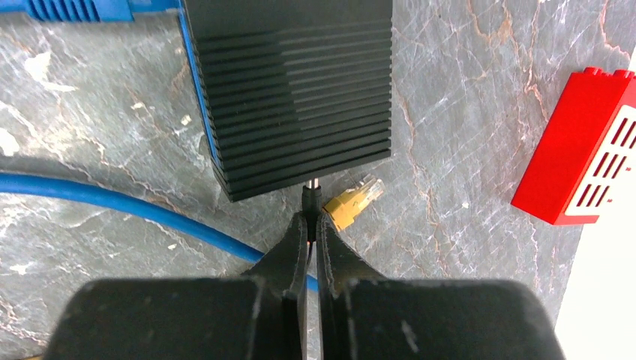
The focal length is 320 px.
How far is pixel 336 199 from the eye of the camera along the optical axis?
156 mm

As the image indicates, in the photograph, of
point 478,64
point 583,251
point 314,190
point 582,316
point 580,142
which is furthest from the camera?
point 582,316

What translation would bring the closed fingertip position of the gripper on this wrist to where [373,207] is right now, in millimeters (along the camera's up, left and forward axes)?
(3, -32, 27)

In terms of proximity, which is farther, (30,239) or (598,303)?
(598,303)

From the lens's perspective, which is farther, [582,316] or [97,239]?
[582,316]

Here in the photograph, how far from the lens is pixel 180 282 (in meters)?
0.034

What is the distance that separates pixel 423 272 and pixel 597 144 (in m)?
0.132

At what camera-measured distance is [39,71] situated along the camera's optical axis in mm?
93

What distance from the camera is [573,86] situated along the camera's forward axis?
0.679ft

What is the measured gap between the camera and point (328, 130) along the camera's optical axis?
113 millimetres

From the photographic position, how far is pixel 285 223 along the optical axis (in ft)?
0.506

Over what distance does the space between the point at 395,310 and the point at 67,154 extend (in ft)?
0.383

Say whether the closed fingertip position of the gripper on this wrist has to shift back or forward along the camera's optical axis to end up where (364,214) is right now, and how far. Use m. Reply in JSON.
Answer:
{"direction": "forward", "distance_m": 0.027}

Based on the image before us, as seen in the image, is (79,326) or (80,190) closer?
(79,326)

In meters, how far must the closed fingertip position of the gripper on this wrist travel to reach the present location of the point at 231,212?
0.037

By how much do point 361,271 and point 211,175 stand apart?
7.6 cm

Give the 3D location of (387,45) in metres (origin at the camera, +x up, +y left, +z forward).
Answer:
(0.047, -0.024, 0.111)

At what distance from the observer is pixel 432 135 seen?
0.175m

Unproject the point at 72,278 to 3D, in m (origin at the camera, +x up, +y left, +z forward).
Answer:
(-0.037, 0.092, 0.121)

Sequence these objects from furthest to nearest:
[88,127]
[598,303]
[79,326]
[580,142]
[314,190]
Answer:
1. [598,303]
2. [580,142]
3. [314,190]
4. [88,127]
5. [79,326]

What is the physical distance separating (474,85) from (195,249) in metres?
0.163

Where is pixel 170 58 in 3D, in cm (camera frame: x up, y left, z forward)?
(4.1, 4.8, 10.7)

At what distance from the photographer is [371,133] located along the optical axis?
122mm

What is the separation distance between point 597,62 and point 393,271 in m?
0.196

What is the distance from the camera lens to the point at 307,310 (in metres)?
0.088

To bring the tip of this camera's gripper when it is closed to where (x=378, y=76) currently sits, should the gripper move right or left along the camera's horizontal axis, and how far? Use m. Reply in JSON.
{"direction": "right", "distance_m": 0.023}

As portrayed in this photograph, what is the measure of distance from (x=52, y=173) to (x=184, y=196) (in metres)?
0.042
